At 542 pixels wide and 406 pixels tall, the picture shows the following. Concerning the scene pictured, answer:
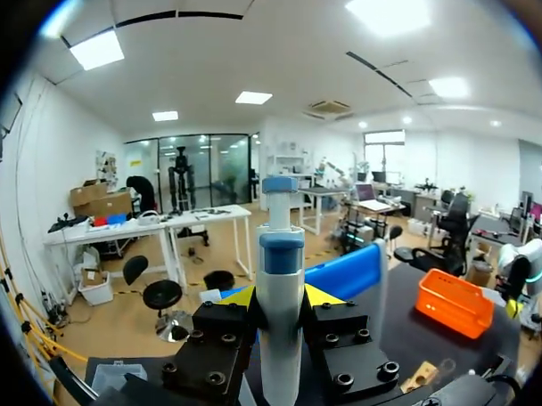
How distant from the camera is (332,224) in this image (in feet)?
12.111

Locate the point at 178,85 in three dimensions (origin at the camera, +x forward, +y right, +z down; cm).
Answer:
(238.9, -151.2, -193.6)

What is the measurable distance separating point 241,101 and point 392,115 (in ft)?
10.911

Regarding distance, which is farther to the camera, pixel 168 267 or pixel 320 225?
pixel 320 225

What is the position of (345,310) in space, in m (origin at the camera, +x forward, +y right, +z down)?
(0.071, 0.034, 0.049)

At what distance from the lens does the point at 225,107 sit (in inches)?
150.31

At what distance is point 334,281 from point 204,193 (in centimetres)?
571.9

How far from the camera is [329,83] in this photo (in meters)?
2.578

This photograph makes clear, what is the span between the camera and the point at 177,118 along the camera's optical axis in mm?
4154

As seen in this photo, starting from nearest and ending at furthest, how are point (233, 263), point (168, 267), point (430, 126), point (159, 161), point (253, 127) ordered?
point (168, 267) < point (233, 263) < point (430, 126) < point (159, 161) < point (253, 127)

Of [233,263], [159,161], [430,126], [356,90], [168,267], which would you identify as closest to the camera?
[168,267]

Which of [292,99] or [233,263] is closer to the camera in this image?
[233,263]

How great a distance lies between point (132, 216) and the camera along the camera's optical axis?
270.2 centimetres

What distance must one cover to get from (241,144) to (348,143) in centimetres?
343.2

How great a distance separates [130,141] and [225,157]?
309.1 centimetres

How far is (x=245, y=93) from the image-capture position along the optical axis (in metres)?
3.070

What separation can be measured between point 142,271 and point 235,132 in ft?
17.165

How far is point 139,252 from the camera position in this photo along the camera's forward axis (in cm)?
243.9

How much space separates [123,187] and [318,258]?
507.2 cm

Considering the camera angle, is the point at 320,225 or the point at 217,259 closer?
the point at 217,259

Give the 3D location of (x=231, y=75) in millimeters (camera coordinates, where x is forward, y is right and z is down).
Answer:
(2353, -615, -1950)

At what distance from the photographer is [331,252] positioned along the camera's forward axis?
249.3 cm

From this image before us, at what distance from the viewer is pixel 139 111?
9.800 ft
